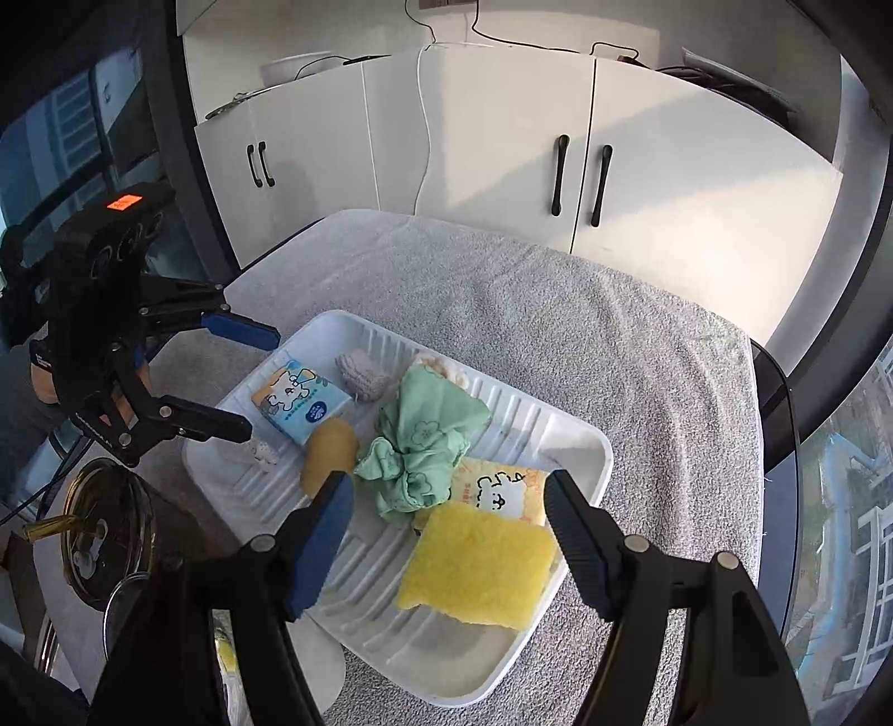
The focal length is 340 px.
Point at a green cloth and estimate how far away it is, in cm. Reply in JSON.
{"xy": [426, 427], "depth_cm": 15.0}
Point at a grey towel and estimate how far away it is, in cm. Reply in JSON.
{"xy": [609, 349], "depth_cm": 30.0}
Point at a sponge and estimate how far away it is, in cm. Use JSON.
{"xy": [479, 566], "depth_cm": 14.4}
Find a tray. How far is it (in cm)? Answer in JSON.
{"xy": [451, 664], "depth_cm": 14.8}
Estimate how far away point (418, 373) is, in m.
0.165
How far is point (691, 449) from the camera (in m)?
0.227
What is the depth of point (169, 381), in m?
0.295
